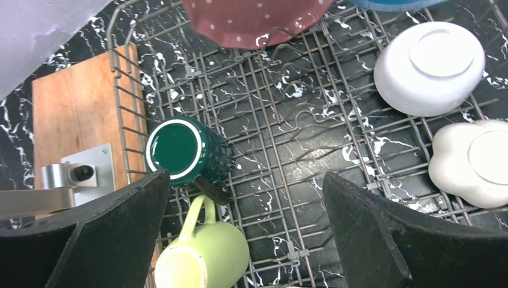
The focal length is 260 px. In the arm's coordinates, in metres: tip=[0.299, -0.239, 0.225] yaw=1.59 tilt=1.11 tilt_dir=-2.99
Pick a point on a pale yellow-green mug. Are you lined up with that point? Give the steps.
Pale yellow-green mug: at (209, 255)
Where the gripper would land if it went straight down: (283, 191)
Gap right in the image ≈ -0.064 m
Gap up in the image ≈ -0.066 m
Image right, in the arm's axes = (cos(yaw), sin(yaw)) = (cos(1.59), sin(1.59)) = (-0.019, 1.000)
Image up, in the arm's axes = (-sin(yaw), cos(yaw)) = (-1.000, -0.019)
Move = gap right × image right + gap up × image up = -0.064 × (-0.019, 1.000) + (-0.066) × (-1.000, -0.019) = (0.067, -0.063) m
Target = tip + move = (0.299, -0.239) + (0.067, -0.063) = (0.366, -0.302) m
Distance to move = √(0.067² + (-0.063)²) = 0.092 m
Lined up (within 0.02 m)? 0.092 ≥ 0.02, so no
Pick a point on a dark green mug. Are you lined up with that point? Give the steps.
Dark green mug: at (180, 150)
Where the gripper would land if it went straight down: (283, 191)
Gap right in the image ≈ -0.105 m
Gap up in the image ≈ 0.042 m
Image right, in the arm's axes = (cos(yaw), sin(yaw)) = (cos(1.59), sin(1.59)) = (-0.019, 1.000)
Image up, in the arm's axes = (-sin(yaw), cos(yaw)) = (-1.000, -0.019)
Move = gap right × image right + gap up × image up = -0.105 × (-0.019, 1.000) + 0.042 × (-1.000, -0.019) = (-0.040, -0.106) m
Target = tip + move = (0.299, -0.239) + (-0.040, -0.106) = (0.259, -0.345) m
Distance to move = √((-0.040)² + (-0.106)²) = 0.113 m
Lined up (within 0.02 m)? 0.113 ≥ 0.02, so no
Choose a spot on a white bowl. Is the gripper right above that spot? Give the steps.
White bowl: at (428, 66)
Where the gripper would land if it went straight down: (283, 191)
Gap right in the image ≈ 0.163 m
Gap up in the image ≈ 0.127 m
Image right, in the arm's axes = (cos(yaw), sin(yaw)) = (cos(1.59), sin(1.59)) = (-0.019, 1.000)
Image up, in the arm's axes = (-sin(yaw), cos(yaw)) = (-1.000, -0.019)
Move = gap right × image right + gap up × image up = 0.163 × (-0.019, 1.000) + 0.127 × (-1.000, -0.019) = (-0.130, 0.161) m
Target = tip + move = (0.299, -0.239) + (-0.130, 0.161) = (0.169, -0.078) m
Distance to move = √((-0.130)² + 0.161²) = 0.207 m
Lined up (within 0.02 m)? 0.207 ≥ 0.02, so no
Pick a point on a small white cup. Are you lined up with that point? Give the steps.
Small white cup: at (473, 162)
Where the gripper would land if it went straight down: (283, 191)
Gap right in the image ≈ 0.197 m
Gap up in the image ≈ 0.025 m
Image right, in the arm's axes = (cos(yaw), sin(yaw)) = (cos(1.59), sin(1.59)) = (-0.019, 1.000)
Image up, in the arm's axes = (-sin(yaw), cos(yaw)) = (-1.000, -0.019)
Move = gap right × image right + gap up × image up = 0.197 × (-0.019, 1.000) + 0.025 × (-1.000, -0.019) = (-0.029, 0.197) m
Target = tip + move = (0.299, -0.239) + (-0.029, 0.197) = (0.270, -0.042) m
Distance to move = √((-0.029)² + 0.197²) = 0.199 m
Lined up (within 0.02 m)? 0.199 ≥ 0.02, so no
